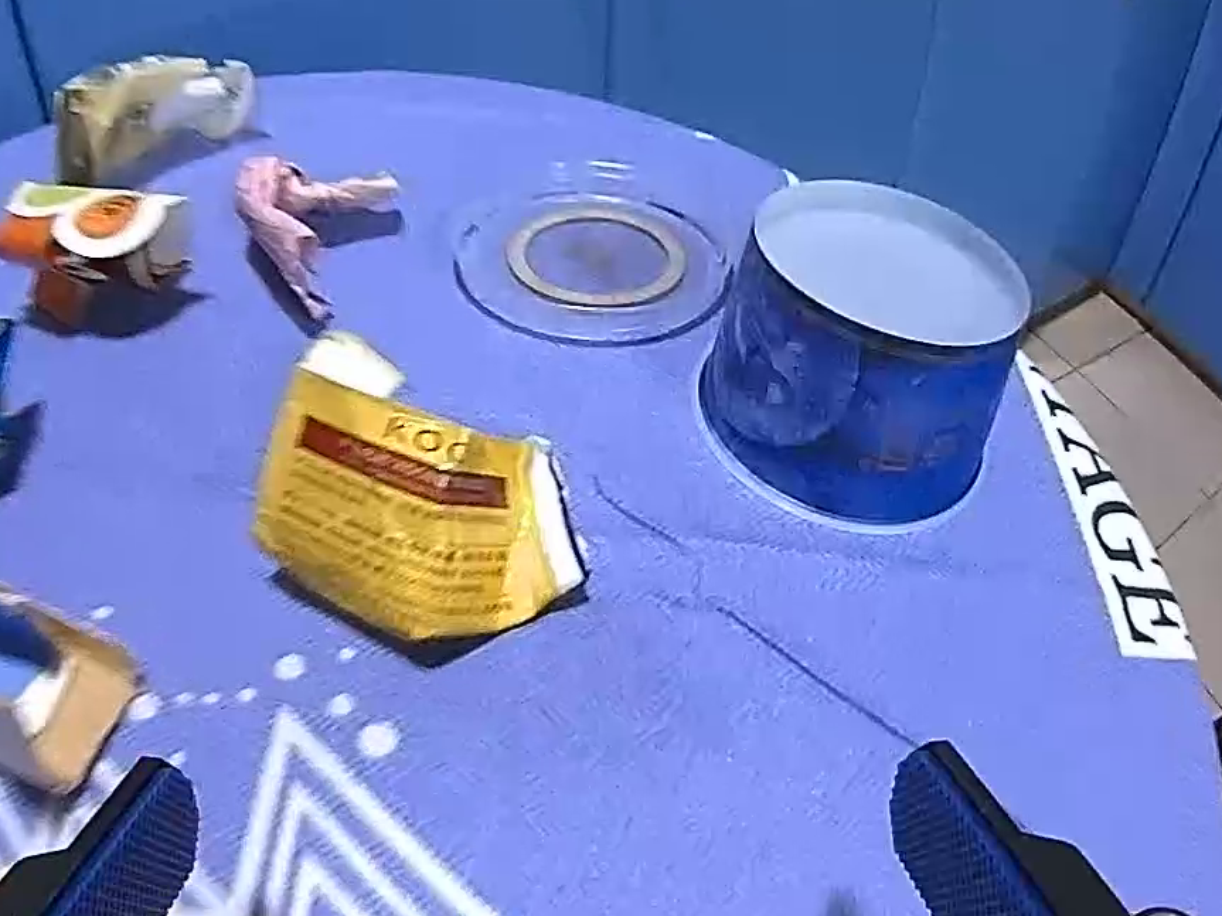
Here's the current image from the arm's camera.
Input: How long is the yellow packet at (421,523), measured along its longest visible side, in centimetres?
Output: I'd say 6.8 cm.
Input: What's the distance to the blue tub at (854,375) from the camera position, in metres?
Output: 0.174 m from the camera.
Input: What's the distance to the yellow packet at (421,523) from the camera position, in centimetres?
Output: It's about 16.1 cm away.
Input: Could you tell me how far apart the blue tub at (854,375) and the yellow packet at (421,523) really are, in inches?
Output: Just about 3.7 in.
